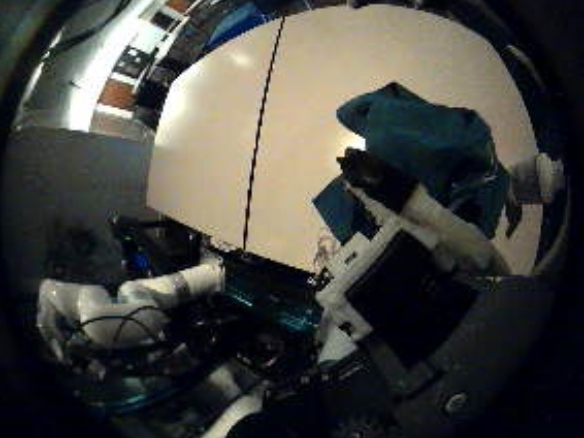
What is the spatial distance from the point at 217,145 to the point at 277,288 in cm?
44.4

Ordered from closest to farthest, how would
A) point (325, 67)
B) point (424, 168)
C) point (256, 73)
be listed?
point (424, 168)
point (325, 67)
point (256, 73)

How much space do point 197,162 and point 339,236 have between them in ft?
1.614

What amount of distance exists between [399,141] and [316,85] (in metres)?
0.243

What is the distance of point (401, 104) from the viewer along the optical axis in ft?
0.520

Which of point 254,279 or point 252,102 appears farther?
point 254,279

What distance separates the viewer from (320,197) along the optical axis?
0.952ft

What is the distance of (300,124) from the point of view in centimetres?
30.1

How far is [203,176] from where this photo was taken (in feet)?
1.427

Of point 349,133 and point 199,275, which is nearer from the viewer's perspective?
point 349,133

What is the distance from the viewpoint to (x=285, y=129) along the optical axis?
1.033 feet

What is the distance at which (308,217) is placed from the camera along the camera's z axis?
12.14 inches

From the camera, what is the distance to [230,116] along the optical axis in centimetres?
37.6

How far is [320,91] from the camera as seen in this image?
0.274 metres

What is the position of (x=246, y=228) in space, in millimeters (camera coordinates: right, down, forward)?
(-112, 24, 378)

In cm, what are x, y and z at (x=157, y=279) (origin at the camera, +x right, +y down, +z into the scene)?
(-36.6, 17.8, 32.7)

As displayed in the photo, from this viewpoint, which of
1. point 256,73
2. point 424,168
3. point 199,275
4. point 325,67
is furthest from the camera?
point 199,275

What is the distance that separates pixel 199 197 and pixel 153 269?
34.9 cm

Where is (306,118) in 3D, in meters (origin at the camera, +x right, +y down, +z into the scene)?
(0.033, -0.213, 0.294)

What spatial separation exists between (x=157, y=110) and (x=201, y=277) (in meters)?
2.753

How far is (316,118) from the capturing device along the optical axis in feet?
0.936

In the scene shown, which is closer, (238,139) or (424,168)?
(424,168)

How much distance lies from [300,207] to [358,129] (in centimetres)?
19.0
